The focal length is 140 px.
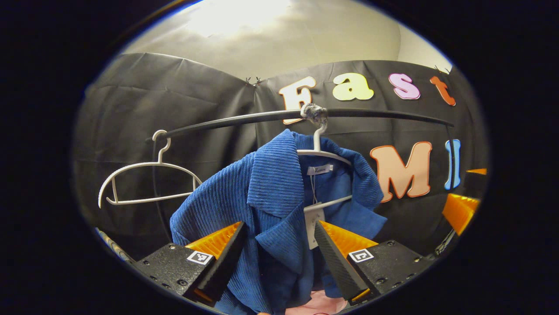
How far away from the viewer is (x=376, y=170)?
49.2 centimetres

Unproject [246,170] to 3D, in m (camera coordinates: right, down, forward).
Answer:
(-0.036, 0.014, 0.148)

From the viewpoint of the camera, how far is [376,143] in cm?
50.7

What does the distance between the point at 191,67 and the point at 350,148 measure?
997 millimetres

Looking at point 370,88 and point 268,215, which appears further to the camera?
point 370,88

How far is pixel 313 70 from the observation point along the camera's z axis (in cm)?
74.4

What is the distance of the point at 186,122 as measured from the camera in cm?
55.0

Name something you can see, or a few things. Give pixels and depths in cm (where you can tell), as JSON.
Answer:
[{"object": "blue ribbed shirt", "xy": [279, 192]}, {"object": "black rail", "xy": [244, 118], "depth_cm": 22.3}, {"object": "empty white hanger", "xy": [148, 179]}]

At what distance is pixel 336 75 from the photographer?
65.2cm

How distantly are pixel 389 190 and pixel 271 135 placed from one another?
0.74 meters

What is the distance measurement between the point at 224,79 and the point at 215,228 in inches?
38.52

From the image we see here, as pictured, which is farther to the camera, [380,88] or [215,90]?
[215,90]

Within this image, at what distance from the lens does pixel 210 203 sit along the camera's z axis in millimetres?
129

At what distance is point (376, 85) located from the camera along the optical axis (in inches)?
20.23

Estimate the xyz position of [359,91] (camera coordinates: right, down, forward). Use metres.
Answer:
(0.428, -0.409, 0.569)

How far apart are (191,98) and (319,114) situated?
689 millimetres

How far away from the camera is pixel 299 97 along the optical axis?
0.76 meters

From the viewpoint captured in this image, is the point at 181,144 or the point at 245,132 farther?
the point at 245,132
